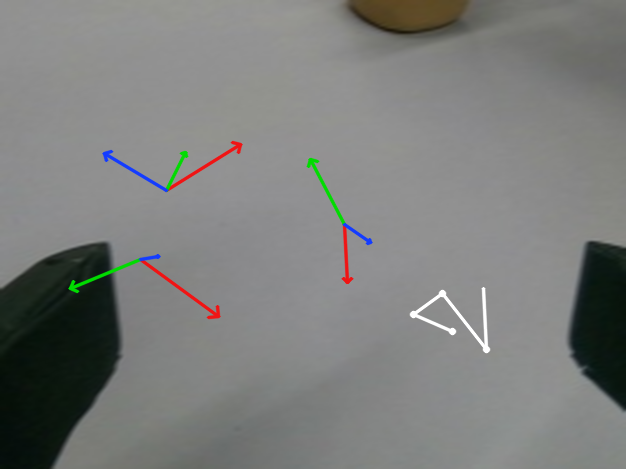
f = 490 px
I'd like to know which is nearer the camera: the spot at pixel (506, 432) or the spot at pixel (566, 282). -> The spot at pixel (506, 432)
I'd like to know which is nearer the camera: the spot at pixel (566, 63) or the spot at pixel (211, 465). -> The spot at pixel (211, 465)
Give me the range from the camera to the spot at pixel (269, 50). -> 0.275 meters
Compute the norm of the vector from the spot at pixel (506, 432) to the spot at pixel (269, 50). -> 0.226 meters
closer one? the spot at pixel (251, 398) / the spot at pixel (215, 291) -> The spot at pixel (251, 398)
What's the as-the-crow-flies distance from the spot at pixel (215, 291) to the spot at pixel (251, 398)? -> 0.039 meters
